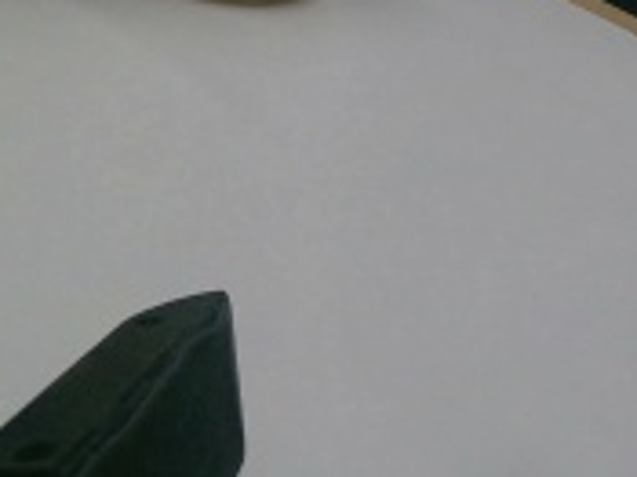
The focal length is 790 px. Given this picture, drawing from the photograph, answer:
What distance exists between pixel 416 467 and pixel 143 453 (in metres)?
0.123

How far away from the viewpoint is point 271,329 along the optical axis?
0.222 m

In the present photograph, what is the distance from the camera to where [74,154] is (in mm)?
281

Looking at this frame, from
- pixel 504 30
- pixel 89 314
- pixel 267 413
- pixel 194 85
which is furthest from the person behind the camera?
pixel 504 30

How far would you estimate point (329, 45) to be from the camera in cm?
38.6

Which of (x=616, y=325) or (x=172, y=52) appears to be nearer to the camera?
(x=616, y=325)

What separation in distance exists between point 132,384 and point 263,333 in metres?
0.142

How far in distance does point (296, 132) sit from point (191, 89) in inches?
1.89

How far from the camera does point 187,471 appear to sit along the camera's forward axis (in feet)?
0.277

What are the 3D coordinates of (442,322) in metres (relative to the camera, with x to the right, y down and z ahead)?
(0.037, 0.025, 0.231)

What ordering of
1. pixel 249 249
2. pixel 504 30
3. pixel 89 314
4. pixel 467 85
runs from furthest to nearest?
pixel 504 30 > pixel 467 85 > pixel 249 249 > pixel 89 314

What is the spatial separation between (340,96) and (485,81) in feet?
0.265

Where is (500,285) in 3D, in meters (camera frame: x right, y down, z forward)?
(0.059, 0.015, 0.250)

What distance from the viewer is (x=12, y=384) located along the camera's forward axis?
0.199 m

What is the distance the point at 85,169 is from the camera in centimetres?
27.5

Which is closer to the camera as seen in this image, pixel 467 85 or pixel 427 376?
pixel 427 376

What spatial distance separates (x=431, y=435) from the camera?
19.6cm

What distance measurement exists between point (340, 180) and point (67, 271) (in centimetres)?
9.8

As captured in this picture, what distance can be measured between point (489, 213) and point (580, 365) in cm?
7.9

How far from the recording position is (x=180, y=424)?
0.083 meters

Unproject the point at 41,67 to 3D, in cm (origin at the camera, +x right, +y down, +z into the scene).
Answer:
(-10.0, -6.4, 32.8)

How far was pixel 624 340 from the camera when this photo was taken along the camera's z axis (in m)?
0.234

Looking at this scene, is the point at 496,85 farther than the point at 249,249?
Yes
